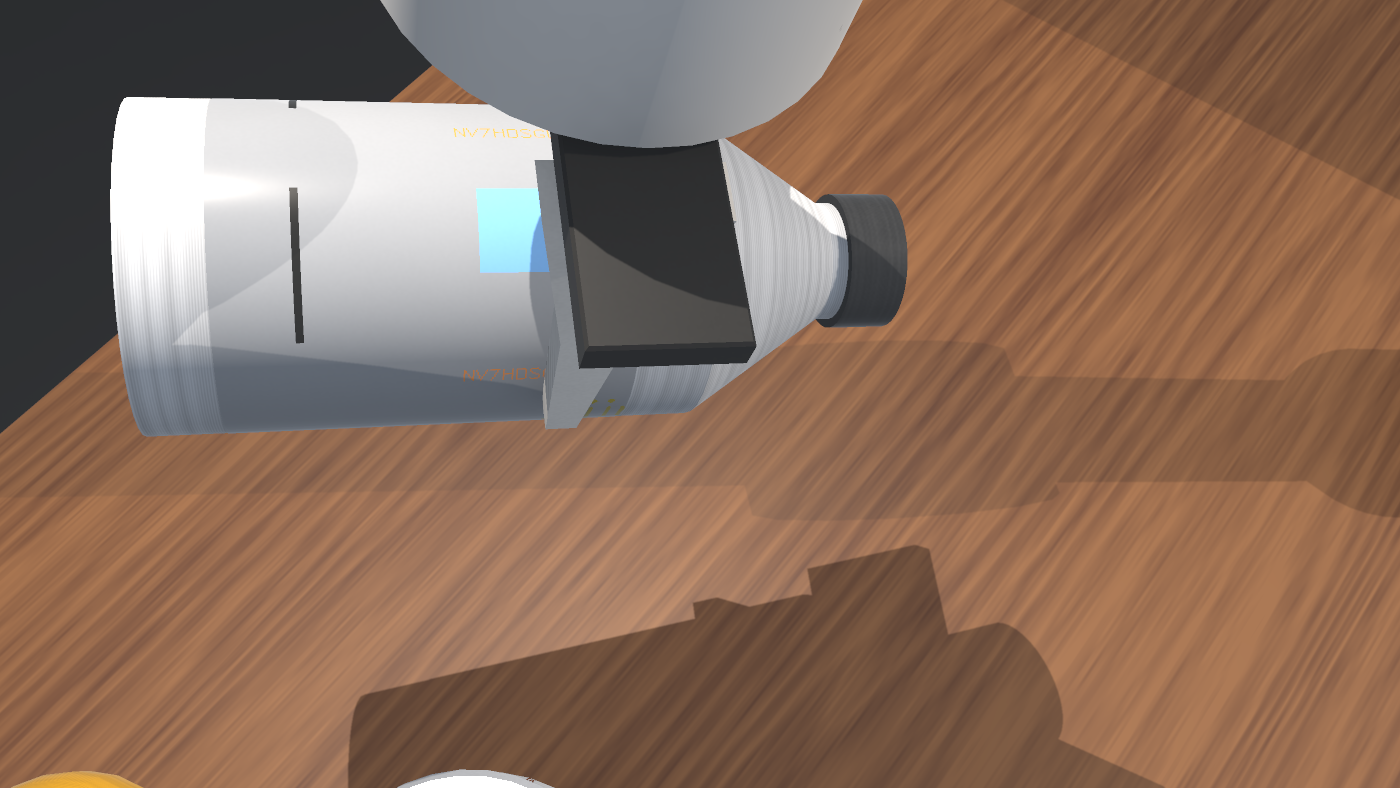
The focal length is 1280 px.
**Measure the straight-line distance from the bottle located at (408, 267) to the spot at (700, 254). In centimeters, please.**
Around 8.0 cm.

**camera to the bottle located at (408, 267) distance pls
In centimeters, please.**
Around 23.3 cm.

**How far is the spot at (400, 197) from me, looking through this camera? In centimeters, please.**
Around 23.3 cm.

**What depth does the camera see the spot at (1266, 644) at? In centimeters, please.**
Around 44.7 cm.

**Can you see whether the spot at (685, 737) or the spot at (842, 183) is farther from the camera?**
The spot at (842, 183).

